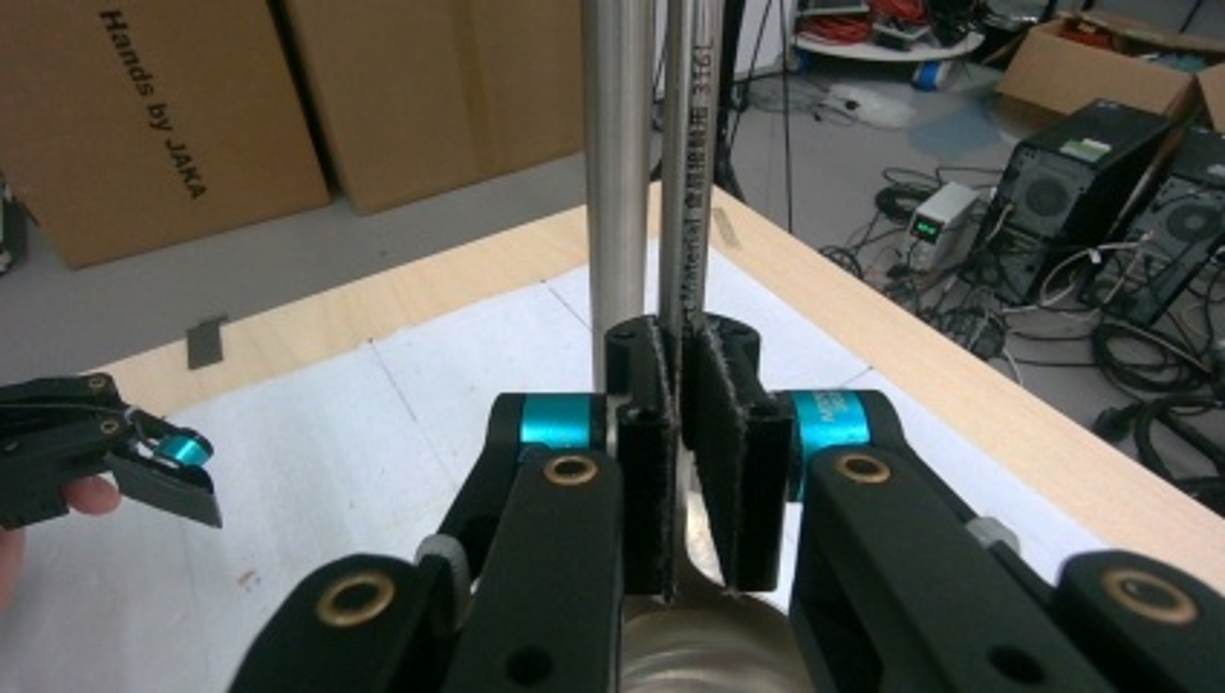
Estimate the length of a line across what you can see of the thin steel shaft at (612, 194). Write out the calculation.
True span ≈ 1.9 cm
Endpoints: (587, 194), (645, 194)
Span in the image = 645 - 587 = 58 px
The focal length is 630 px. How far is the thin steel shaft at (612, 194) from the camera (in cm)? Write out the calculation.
Depth = focal length · true span / span in the image = 630 · 1.9 / 58 = 20.6 cm
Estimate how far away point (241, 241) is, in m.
1.637
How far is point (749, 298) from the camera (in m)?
0.444
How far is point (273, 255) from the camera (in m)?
1.598
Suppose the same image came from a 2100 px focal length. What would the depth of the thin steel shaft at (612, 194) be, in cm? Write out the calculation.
Depth = focal length · true span / span in the image = 2100 · 1.9 / 58 = 68.8 cm
